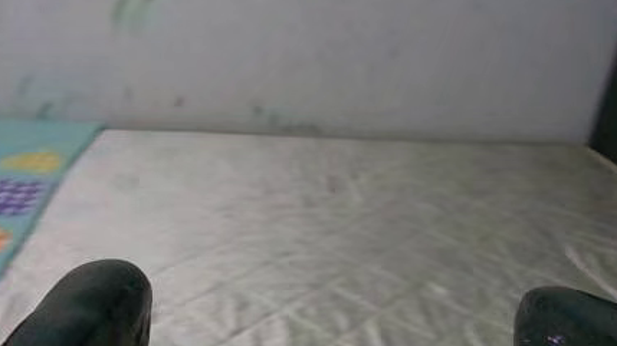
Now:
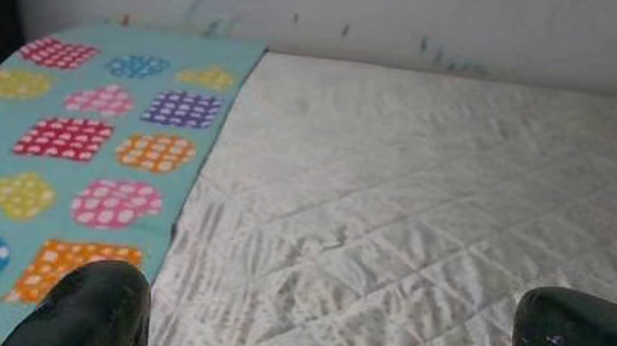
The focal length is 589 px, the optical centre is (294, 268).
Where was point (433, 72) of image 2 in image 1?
[270, 134]
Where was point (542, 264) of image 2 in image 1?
[353, 317]
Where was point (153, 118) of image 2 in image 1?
out of view
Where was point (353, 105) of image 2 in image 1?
[184, 175]
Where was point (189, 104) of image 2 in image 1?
[9, 190]
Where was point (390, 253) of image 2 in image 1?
[201, 325]
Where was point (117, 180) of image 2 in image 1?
out of view
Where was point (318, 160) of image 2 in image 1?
[140, 235]
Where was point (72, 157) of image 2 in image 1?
out of view
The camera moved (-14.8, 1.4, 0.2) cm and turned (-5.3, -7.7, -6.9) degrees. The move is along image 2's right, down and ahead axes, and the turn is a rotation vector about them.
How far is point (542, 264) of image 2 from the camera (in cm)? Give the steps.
Same point in image 1: (353, 317)
Lens distortion: small
Without the rotation = (353, 317) rotated by (5.3, 7.7, 6.9) degrees = (431, 275)
Disparity in x = 431 − 542 = -111 px
Pixels from centre = 431 − 294 = 137 px
Depth = (focal length × move right − pixels from centre × move ahead) ÷ disparity = (589 × (-14.8) − 137 × 0.2) ÷ (-111) = (-8717.2 − 27.4) ÷ (-111) = -8744.6 ÷ (-111) = 78.8 cm
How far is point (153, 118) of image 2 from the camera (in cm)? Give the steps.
Same point in image 1: out of view, so can't triangulate
Estimated depth ≈ 102.3 cm
